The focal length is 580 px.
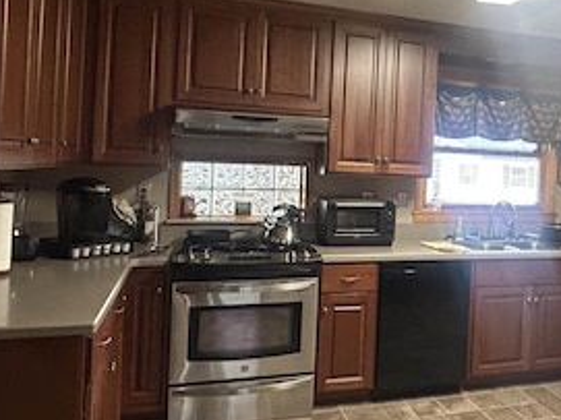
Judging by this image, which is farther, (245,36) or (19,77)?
(245,36)

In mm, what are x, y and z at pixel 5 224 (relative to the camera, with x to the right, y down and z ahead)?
(-1130, 47, 2739)

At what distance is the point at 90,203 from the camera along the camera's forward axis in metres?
3.20

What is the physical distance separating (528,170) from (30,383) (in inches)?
136

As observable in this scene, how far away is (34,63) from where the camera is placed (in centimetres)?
228

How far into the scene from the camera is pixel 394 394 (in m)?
3.38

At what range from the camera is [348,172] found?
3516 millimetres

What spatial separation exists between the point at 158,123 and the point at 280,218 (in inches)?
33.9

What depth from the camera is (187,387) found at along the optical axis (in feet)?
10.2

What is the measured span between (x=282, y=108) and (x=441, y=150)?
125 centimetres

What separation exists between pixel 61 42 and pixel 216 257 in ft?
4.13

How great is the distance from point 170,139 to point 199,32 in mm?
628

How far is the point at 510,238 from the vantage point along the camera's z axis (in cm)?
384

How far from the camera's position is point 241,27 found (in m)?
3.31

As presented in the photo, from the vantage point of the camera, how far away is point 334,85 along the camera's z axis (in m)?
3.41

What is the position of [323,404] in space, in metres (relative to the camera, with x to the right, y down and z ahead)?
(0.28, 1.08, 3.35)

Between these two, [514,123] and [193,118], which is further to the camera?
[514,123]

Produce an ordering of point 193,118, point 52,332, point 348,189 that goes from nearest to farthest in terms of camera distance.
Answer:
point 52,332 → point 193,118 → point 348,189

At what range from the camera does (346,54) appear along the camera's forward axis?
3.42m

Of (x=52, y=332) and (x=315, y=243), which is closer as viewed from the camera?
(x=52, y=332)

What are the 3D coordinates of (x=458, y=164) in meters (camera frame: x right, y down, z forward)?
(1.29, -0.33, 3.97)

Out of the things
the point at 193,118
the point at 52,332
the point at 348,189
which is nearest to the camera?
the point at 52,332

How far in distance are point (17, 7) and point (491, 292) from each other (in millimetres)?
2799
